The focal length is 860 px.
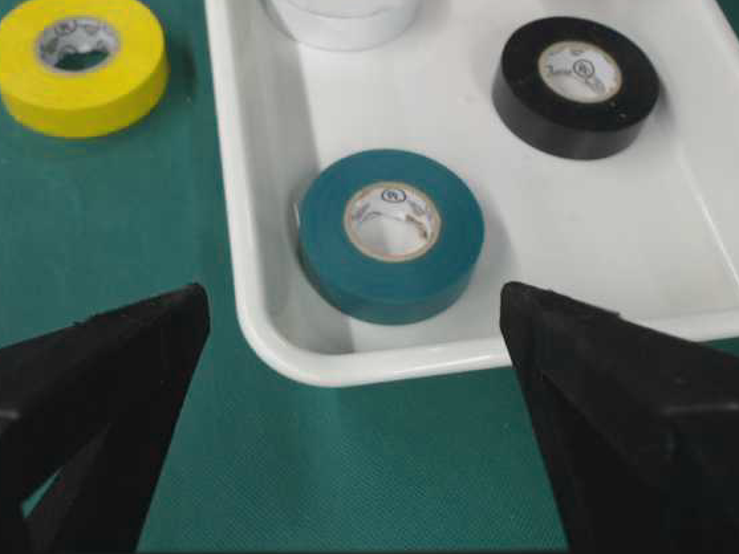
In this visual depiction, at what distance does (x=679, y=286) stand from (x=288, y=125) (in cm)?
17.8

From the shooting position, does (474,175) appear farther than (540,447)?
Yes

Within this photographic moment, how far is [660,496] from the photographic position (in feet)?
0.294

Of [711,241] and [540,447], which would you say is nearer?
[540,447]

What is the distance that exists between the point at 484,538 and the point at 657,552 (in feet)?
0.602

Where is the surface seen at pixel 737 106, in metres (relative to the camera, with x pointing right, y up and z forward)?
(0.153, 0.071, 0.360)

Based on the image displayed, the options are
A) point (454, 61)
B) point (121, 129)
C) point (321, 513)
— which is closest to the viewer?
point (321, 513)

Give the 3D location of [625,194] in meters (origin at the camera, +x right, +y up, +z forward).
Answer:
(0.110, 0.036, 0.371)

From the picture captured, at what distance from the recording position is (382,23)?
0.398m

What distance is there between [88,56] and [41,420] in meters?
0.337

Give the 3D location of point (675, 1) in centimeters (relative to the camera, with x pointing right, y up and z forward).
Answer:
(14.1, 12.7, 39.8)

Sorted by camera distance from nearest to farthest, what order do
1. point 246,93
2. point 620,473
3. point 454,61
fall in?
point 620,473
point 246,93
point 454,61

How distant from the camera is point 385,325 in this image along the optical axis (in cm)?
32.8

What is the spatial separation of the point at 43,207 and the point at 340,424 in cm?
15.2

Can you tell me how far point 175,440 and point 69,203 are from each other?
0.115 metres

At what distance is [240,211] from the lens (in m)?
0.302

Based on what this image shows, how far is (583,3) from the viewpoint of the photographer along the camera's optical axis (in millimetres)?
434

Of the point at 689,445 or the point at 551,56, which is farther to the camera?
the point at 551,56

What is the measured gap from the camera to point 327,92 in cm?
39.0

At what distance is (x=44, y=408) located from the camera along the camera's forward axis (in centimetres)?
9.4

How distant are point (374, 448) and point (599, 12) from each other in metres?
0.258

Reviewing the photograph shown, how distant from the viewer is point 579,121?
364 millimetres

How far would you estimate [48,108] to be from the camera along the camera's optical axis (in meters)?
0.355
